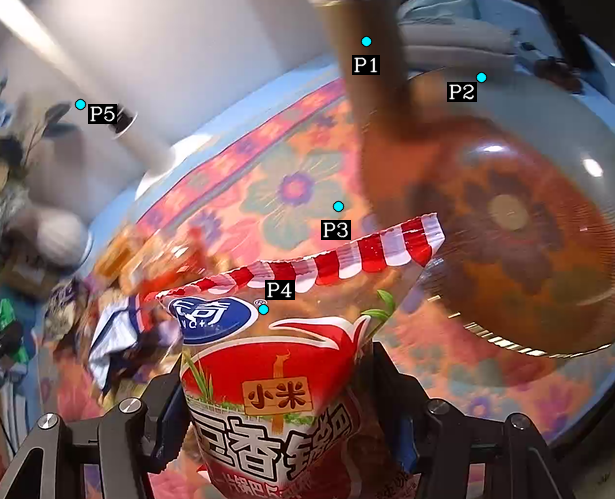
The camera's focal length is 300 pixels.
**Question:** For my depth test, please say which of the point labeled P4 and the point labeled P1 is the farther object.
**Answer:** The point labeled P1.

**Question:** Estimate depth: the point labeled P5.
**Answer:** Around 32.1 centimeters.

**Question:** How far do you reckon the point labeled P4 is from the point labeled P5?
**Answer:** Around 46.9 centimeters.

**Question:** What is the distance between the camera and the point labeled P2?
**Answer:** Around 23.0 centimeters.

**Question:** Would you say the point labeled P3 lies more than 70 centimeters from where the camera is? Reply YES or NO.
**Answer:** NO.

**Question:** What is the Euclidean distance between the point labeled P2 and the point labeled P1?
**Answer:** Around 13.2 centimeters.

